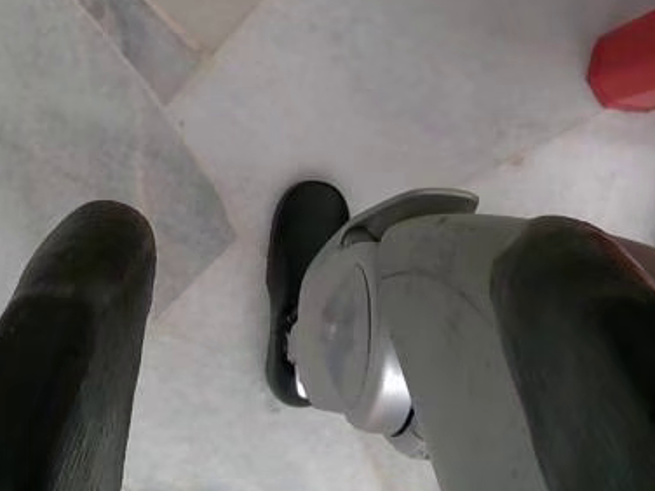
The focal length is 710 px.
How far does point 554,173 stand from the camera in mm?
666

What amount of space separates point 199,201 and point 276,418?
20.8 cm

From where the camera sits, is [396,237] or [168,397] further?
[168,397]

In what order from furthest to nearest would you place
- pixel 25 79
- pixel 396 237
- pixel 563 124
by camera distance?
pixel 563 124
pixel 25 79
pixel 396 237

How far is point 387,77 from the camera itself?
63.8 cm

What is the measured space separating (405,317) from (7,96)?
1.667 feet

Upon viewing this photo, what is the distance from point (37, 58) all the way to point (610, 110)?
0.515m

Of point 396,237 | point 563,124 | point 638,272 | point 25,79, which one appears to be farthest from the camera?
point 563,124

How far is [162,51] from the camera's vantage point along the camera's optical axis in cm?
61.1

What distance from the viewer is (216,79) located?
2.029ft

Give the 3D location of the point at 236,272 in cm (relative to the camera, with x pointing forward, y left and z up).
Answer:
(63.4, 8.2, -2.4)

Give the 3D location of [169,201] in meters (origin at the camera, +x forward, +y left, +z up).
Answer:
(0.622, 0.140, 0.039)

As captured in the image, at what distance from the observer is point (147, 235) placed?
10.1cm

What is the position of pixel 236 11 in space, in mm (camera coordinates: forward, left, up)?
(616, 80, 205)

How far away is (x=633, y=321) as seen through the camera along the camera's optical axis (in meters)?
0.076

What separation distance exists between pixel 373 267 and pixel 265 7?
0.385 metres

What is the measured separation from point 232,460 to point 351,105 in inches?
13.24

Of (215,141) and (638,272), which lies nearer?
(638,272)

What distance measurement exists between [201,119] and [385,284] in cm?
40.9

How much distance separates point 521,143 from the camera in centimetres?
65.9

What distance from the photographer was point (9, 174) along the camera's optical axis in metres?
0.605

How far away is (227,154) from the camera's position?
0.625 meters
